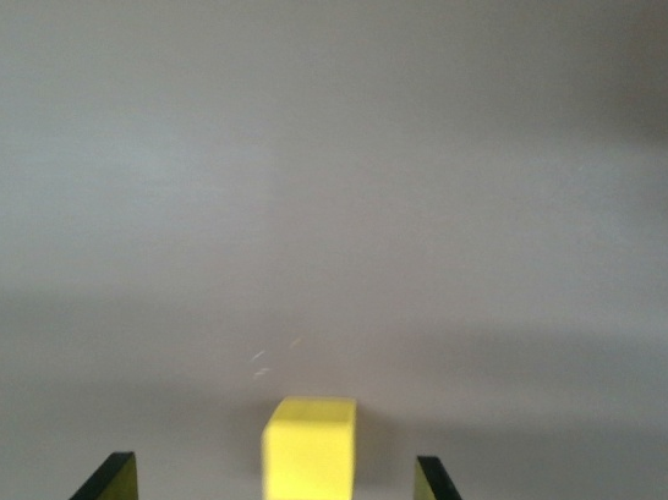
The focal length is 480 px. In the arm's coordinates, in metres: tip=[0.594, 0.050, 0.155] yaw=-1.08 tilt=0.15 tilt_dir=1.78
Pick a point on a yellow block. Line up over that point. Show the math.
Yellow block: at (310, 430)
Where the gripper would land: (326, 366)
Error right in the picture ≈ -0.004 m
Error up in the picture ≈ -0.025 m
Picture right, in the arm's axes = (cos(yaw), sin(yaw)) = (cos(-1.08), sin(-1.08)) = (0.471, -0.882)
Picture up, in the arm's axes = (-sin(yaw), cos(yaw)) = (0.882, 0.471)
Move = error right · picture right + error up · picture up = -0.004 · (0.471, -0.882) + (-0.025) · (0.882, 0.471) = (-0.024, -0.008) m
New position = tip + move = (0.594, 0.050) + (-0.024, -0.008) = (0.570, 0.042) m
Distance to move = √((-0.024)² + (-0.008)²) = 0.025 m
Lined up before the move (within 0.02 m)? 0.025 ≥ 0.02, so no
